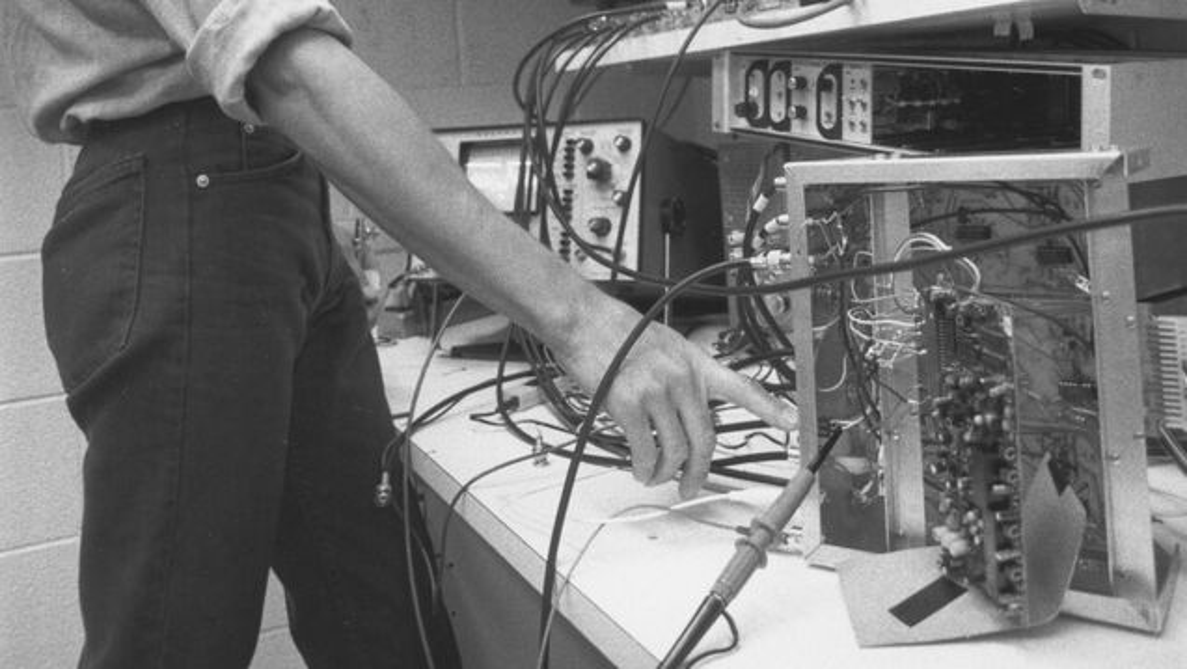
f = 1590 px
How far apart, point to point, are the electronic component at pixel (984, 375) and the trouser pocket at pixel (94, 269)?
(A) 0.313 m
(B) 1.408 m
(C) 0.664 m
(C)
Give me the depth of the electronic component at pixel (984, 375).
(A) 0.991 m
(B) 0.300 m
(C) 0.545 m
(A)
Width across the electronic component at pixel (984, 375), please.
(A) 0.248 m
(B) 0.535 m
(A)
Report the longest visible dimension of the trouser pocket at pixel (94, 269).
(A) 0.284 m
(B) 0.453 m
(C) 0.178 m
(C)
